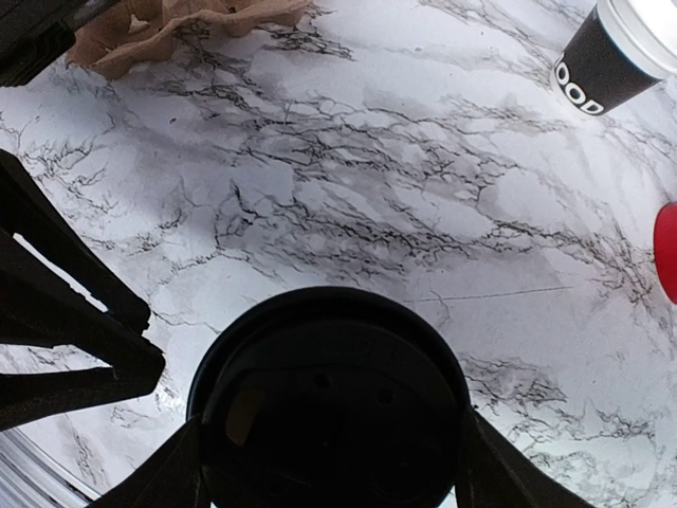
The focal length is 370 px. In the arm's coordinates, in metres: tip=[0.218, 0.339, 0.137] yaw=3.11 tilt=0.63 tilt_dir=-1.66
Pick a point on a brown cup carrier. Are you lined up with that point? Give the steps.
Brown cup carrier: at (132, 32)
Where the gripper would land if it went straight down: (333, 435)
Gap right in the picture ≈ -0.166 m
Gap up in the picture ≈ 0.269 m
Picture right, in the arm's axes = (cos(yaw), sin(yaw)) = (cos(3.11), sin(3.11)) = (-1.000, 0.032)
Picture up, in the arm's axes = (-sin(yaw), cos(yaw)) = (-0.032, -1.000)
Move = gap right × picture right + gap up × picture up = -0.166 × (-1.000, 0.032) + 0.269 × (-0.032, -1.000) = (0.157, -0.274) m
New position = tip + move = (0.218, 0.339) + (0.157, -0.274) = (0.375, 0.065) m
Length of the move = √(0.157² + (-0.274)²) = 0.316 m
Lined up (within 0.02 m)? 0.316 ≥ 0.02, so no
